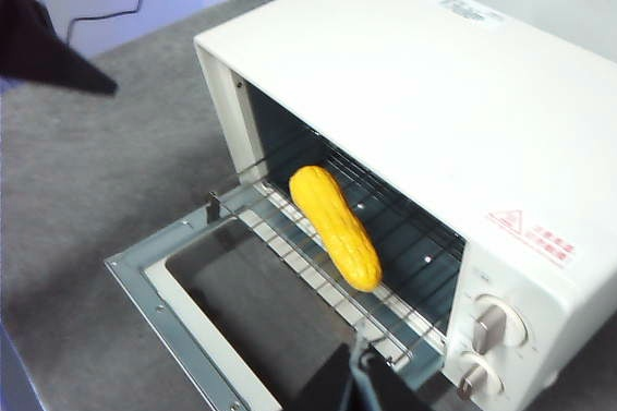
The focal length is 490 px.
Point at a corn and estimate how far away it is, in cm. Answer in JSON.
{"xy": [334, 226], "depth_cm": 39.7}
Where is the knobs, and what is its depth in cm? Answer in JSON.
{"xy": [488, 323], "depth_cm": 27.9}
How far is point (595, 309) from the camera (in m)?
0.29
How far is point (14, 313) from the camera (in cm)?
49.2
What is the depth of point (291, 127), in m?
0.49
